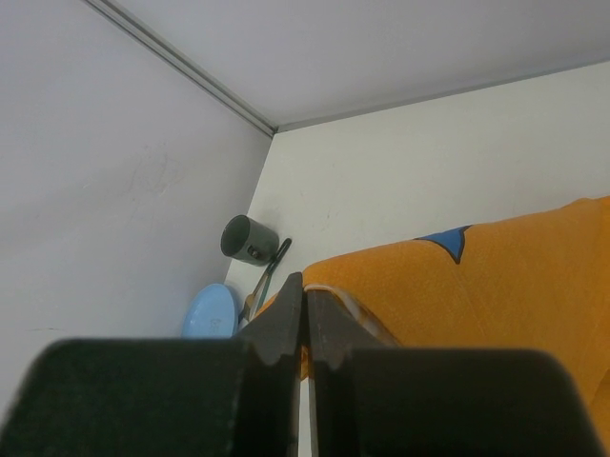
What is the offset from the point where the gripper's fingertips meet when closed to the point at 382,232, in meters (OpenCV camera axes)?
(0.129, -0.019, 0.469)

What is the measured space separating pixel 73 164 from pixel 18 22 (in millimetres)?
237

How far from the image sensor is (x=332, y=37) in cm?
61.5

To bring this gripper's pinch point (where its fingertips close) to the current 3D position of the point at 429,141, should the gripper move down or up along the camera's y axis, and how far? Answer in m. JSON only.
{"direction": "up", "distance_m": 0.173}

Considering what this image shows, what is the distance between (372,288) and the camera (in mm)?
145

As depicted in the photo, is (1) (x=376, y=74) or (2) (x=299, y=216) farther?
(2) (x=299, y=216)

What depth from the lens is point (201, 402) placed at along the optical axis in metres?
0.030

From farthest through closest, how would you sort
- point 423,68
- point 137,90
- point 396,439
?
point 137,90
point 423,68
point 396,439

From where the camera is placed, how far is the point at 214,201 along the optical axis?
2.968 ft

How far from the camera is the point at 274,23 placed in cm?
62.2

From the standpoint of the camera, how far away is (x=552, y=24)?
0.479m

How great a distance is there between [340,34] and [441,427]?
26.40 inches

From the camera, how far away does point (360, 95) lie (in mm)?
742

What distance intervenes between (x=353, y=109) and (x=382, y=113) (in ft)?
0.291

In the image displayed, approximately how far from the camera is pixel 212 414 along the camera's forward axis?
30 millimetres

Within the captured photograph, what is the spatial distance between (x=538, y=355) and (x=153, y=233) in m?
0.850

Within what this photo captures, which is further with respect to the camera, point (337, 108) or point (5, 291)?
point (337, 108)

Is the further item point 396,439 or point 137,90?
point 137,90

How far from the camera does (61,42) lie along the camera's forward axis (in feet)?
2.151

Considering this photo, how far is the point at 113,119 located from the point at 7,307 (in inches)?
15.32

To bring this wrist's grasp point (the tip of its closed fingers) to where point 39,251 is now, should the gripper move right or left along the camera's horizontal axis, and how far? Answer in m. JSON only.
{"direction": "left", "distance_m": 0.477}

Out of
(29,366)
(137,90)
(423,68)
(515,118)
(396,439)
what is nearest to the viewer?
(396,439)

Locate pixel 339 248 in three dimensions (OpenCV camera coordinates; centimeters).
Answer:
(6.0, 2.6, 66.9)

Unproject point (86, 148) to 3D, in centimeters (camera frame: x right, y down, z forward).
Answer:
(-41.7, -16.3, 69.9)

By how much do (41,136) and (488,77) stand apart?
0.766 m

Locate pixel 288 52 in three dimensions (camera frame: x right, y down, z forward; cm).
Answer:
(-3.3, -33.4, 68.3)

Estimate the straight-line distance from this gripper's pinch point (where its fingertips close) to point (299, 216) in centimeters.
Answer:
62.3
